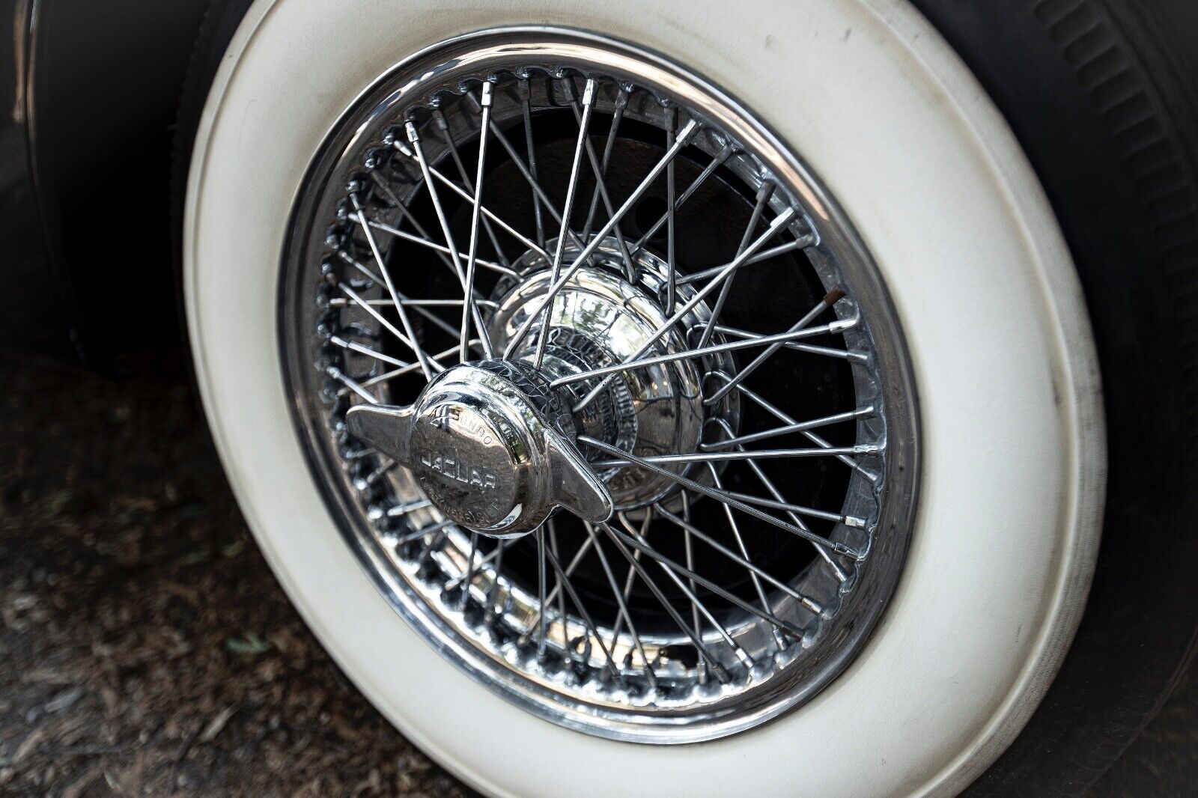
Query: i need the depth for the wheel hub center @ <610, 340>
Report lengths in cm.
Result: 92.2 centimeters.
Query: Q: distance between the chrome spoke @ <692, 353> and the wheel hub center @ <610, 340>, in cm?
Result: 7.9 centimeters.
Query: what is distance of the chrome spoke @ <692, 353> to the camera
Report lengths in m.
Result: 0.857 meters.
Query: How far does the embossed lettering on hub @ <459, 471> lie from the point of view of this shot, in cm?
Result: 89.5 centimeters.
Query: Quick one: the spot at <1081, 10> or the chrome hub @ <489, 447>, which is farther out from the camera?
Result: The chrome hub @ <489, 447>.
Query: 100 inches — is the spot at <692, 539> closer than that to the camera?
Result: Yes.
